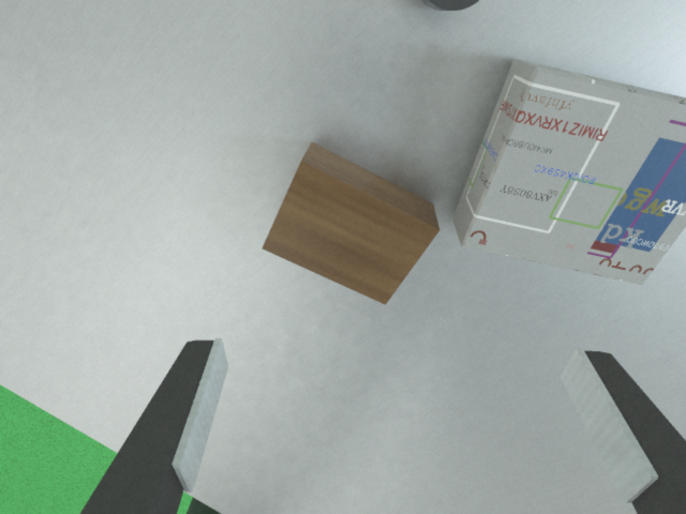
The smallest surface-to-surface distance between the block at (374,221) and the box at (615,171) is 8 mm.
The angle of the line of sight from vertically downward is 32 deg.
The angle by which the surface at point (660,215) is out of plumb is 90 deg.
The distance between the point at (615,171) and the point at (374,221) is 71 mm.
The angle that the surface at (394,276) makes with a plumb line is 90 deg.
